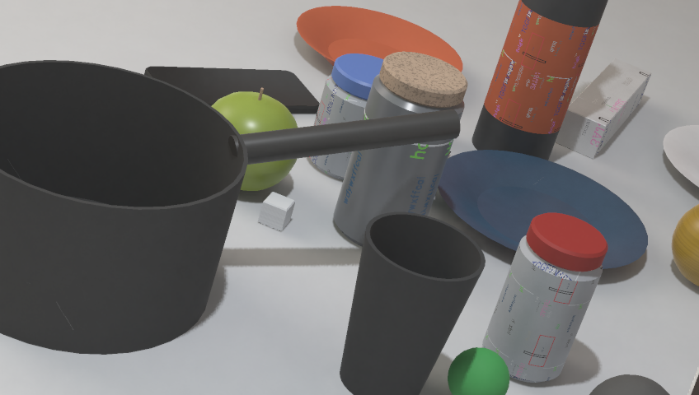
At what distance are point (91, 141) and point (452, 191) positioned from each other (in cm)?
33.3

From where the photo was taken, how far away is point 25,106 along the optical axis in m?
1.040

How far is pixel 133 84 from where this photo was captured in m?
1.056

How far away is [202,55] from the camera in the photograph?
4.561 ft

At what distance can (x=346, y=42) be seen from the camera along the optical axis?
1502 mm

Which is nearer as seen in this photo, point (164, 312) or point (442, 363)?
point (164, 312)

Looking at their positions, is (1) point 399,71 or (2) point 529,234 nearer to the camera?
(2) point 529,234

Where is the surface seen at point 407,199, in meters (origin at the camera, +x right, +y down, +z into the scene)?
(0.045, 0.002, 1.126)

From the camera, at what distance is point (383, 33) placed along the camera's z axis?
5.031ft

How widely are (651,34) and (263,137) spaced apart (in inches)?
35.71

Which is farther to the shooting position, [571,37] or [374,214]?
[571,37]

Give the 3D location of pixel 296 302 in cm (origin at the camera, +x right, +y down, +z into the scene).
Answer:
(-3.9, 7.7, 106.0)

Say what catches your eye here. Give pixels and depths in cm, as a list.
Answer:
- jar (546, 296): 100.7 cm

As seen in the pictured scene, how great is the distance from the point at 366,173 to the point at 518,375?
202 millimetres

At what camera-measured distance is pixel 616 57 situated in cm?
168.8

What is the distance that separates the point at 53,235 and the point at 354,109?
37.7 cm

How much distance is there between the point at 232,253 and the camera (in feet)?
3.591

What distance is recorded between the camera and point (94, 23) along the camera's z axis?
138.9cm
